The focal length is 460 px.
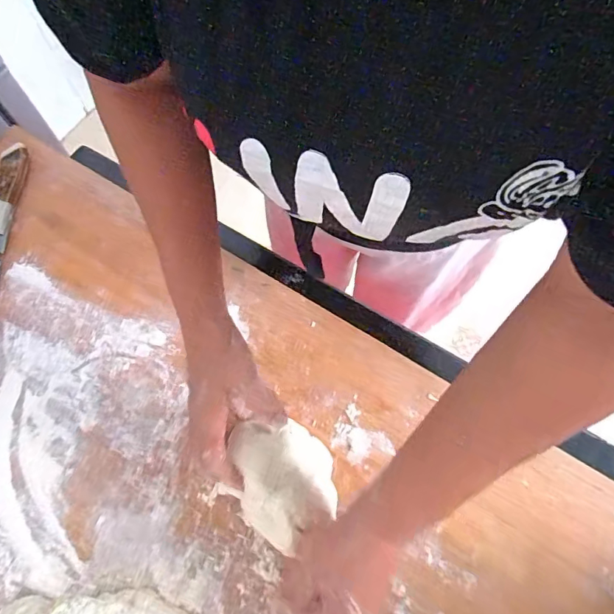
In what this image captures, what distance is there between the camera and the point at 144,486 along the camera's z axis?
469 mm

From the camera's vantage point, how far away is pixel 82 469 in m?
0.472

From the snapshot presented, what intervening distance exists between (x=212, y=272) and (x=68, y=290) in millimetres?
238

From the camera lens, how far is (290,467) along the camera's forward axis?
42.1 centimetres

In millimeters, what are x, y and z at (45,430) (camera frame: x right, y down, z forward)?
(-275, 125, 482)

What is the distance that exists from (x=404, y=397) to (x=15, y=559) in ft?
1.335

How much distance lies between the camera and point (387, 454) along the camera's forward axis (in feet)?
1.607

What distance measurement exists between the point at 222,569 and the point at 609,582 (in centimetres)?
35.1

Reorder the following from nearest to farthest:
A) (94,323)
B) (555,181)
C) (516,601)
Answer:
(555,181), (516,601), (94,323)

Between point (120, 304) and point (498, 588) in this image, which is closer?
point (498, 588)

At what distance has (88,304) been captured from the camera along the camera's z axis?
524 mm

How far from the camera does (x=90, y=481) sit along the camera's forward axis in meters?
0.469

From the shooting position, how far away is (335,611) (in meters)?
0.374

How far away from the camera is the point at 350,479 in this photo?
1.569 feet

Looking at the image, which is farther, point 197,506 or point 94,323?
point 94,323

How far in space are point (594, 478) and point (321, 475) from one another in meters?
0.282

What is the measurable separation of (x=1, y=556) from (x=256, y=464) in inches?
10.75

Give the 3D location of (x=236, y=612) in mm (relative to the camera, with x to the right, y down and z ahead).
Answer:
(-66, 269, 443)

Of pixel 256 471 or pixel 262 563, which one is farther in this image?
pixel 262 563

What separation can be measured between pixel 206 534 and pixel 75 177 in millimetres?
462

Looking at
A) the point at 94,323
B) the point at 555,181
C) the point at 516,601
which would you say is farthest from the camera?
the point at 94,323

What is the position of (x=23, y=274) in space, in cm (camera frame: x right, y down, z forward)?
(-34.2, -4.2, 53.1)

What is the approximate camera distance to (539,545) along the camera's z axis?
0.472 metres
